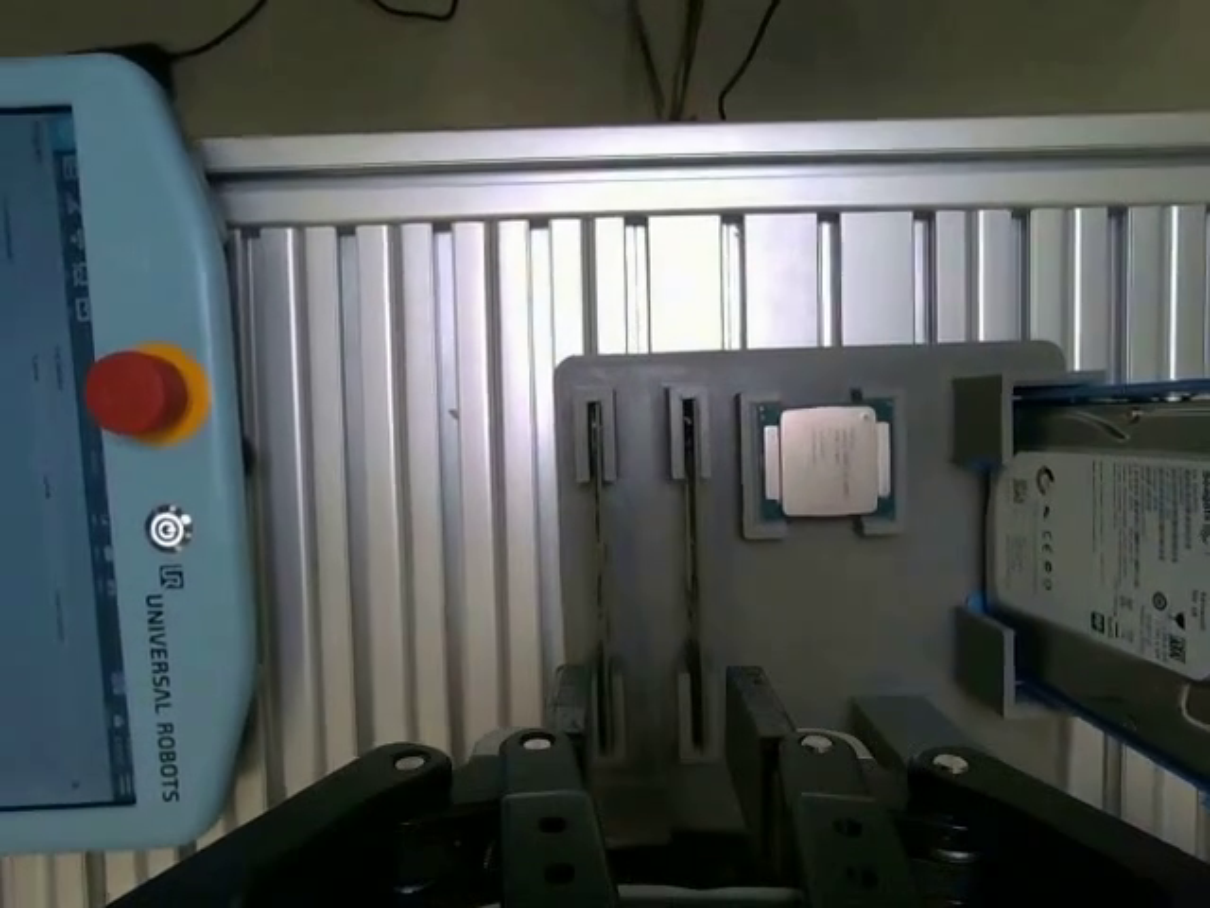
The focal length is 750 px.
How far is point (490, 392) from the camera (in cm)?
31.1
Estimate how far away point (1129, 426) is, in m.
0.216
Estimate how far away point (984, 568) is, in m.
0.303
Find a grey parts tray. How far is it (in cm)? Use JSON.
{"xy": [838, 604], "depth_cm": 30.4}
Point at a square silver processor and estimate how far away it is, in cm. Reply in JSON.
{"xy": [829, 443], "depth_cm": 28.8}
